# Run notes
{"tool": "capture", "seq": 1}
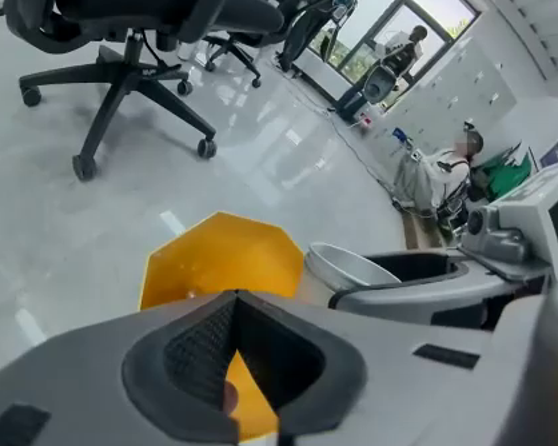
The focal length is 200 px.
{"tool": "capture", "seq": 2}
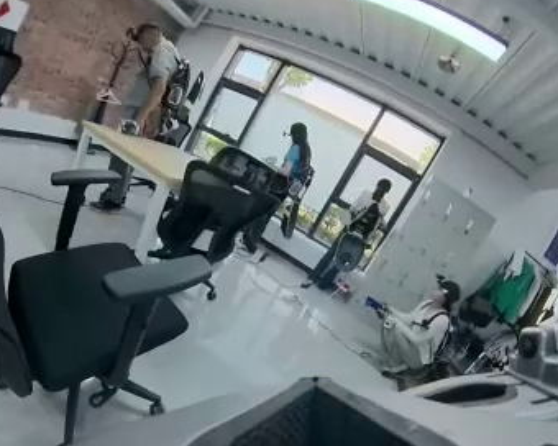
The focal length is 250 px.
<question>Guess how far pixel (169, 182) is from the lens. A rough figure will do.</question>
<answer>~124 cm.</answer>
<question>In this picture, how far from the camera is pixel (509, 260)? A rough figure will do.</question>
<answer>~238 cm.</answer>
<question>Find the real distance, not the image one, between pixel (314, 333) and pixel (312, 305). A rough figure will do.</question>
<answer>~51 cm.</answer>
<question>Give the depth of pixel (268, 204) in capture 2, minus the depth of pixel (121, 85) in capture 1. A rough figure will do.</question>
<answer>101 cm.</answer>
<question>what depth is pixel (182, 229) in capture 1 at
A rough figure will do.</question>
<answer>~47 cm.</answer>
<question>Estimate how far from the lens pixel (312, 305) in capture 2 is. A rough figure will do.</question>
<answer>~246 cm.</answer>
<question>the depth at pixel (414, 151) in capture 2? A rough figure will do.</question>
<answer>~319 cm.</answer>
